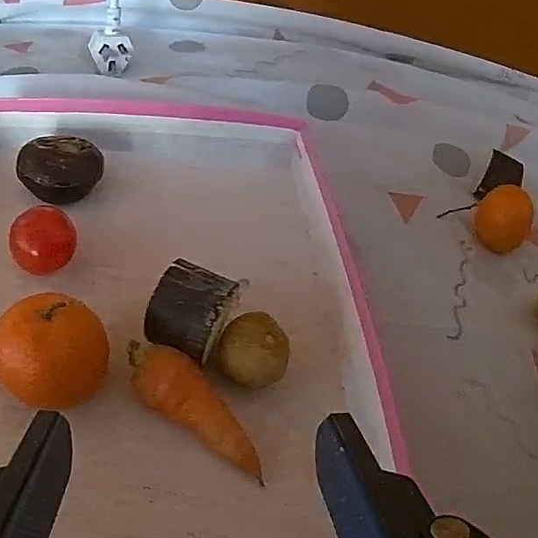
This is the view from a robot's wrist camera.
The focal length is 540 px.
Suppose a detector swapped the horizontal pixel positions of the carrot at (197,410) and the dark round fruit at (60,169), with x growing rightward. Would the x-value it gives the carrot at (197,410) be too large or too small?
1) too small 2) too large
1)
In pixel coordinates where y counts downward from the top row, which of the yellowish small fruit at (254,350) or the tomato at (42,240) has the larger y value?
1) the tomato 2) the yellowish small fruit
2)
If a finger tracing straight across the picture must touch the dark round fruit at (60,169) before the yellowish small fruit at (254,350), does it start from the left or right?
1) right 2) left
2)
